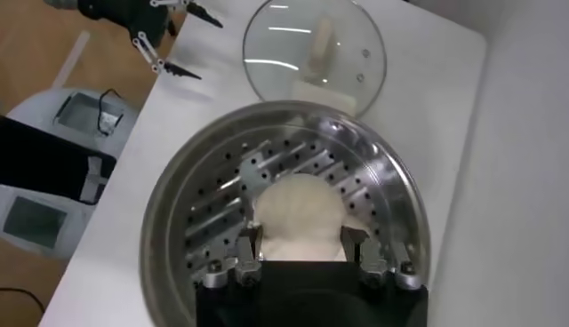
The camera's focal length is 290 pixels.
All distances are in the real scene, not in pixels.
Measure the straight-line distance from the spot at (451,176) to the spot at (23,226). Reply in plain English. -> The actual distance between the spot at (451,176) and the spot at (23,226) is close to 122.8 cm.
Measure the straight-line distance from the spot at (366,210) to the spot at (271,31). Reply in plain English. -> The actual distance between the spot at (366,210) and the spot at (271,31) is close to 39.4 cm.
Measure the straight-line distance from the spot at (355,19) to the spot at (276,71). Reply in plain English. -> The actual distance between the spot at (355,19) and the spot at (276,71) is close to 20.5 cm.
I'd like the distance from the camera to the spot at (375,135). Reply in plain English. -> The camera depth at the spot at (375,135) is 32.6 cm.
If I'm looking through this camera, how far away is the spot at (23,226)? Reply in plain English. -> In camera coordinates, the spot at (23,226) has a depth of 92.2 cm.
